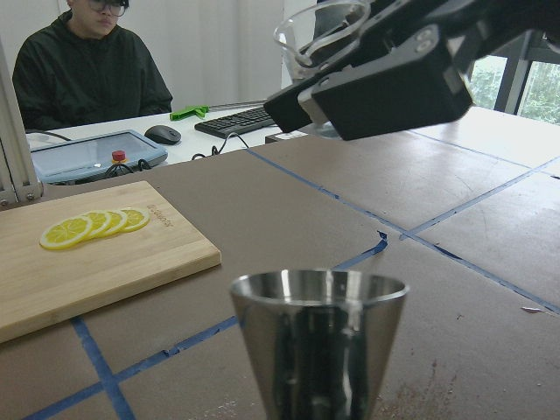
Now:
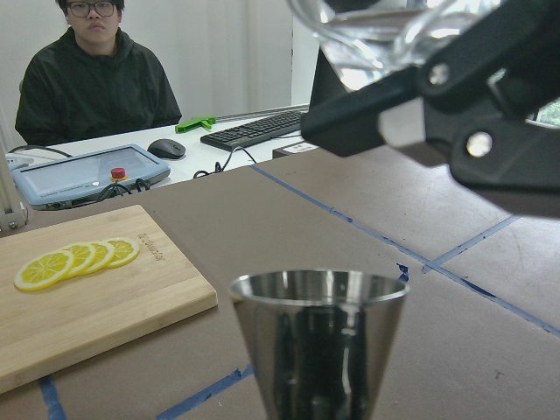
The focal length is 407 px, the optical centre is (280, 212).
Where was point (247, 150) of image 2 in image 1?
[241, 136]
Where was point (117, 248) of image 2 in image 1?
[130, 216]
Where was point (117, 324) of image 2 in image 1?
[136, 275]
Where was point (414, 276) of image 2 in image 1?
[392, 242]
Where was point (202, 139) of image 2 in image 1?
[196, 126]
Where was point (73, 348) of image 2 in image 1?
[99, 293]
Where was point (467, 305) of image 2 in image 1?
[437, 265]
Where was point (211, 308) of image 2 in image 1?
[216, 265]
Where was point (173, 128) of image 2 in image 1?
[168, 115]
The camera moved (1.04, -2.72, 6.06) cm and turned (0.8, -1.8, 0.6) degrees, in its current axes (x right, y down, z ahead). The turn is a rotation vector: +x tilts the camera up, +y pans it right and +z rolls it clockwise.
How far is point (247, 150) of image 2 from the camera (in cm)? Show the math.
Same point in image 1: (241, 136)
Lens distortion: small
Without the rotation = (241, 136) rotated by (-0.8, 1.8, -0.6) degrees = (253, 142)
Disparity in y = 142 - 150 = -8 px, too small to triangulate
Depth by eye ≈ 116.9 cm
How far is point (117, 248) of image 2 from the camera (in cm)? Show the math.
Same point in image 1: (130, 216)
Lens distortion: small
Without the rotation = (130, 216) rotated by (-0.8, 1.8, -0.6) degrees = (144, 223)
Disparity in x = 144 - 117 = 27 px
Pixels from centre = 144 - 280 = -136 px
Depth = (focal length × move right - pixels from centre × move ahead) / disparity = (407 × 1.04 - (-136) × 6.06) / 27 = (423.28 - (-824.16)) / 27 = 1247.44 / 27 = 46.2 cm
